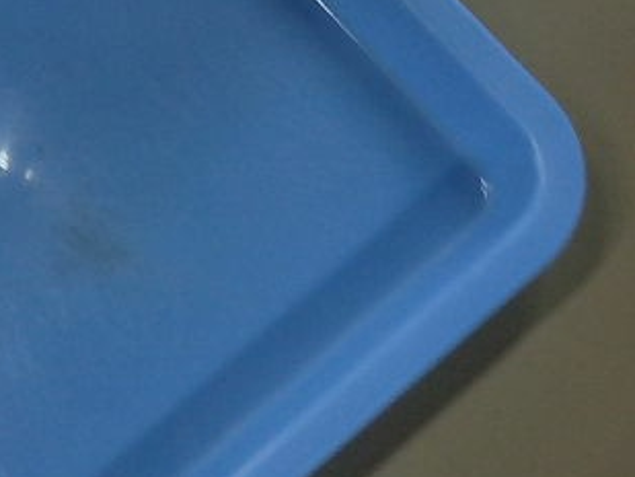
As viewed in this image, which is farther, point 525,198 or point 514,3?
point 514,3

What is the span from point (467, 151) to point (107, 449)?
0.148 m

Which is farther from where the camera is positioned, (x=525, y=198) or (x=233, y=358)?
(x=233, y=358)

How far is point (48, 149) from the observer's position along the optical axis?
0.315 meters

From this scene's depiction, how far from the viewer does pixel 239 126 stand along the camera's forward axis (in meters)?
0.315

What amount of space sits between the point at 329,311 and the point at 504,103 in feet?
0.278

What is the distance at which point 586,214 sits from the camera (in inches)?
12.18

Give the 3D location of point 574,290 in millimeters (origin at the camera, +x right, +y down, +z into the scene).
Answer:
(82, 17, 306)

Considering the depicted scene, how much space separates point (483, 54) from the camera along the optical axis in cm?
28.7

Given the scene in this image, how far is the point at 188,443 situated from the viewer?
0.300 meters

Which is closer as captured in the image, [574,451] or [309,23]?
[574,451]

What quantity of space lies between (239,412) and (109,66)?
0.401 ft

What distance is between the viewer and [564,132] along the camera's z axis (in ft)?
0.922

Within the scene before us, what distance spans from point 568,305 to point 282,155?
0.104 meters

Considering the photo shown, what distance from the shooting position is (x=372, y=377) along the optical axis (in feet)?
0.887

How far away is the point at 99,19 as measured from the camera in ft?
1.057

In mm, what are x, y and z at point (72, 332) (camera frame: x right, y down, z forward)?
(-78, 30, 305)

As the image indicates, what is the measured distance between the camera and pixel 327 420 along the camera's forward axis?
0.882ft

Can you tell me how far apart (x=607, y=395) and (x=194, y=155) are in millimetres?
152

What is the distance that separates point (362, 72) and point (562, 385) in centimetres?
11.9

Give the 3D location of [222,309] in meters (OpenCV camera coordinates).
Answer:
(-0.030, 0.023, 0.306)
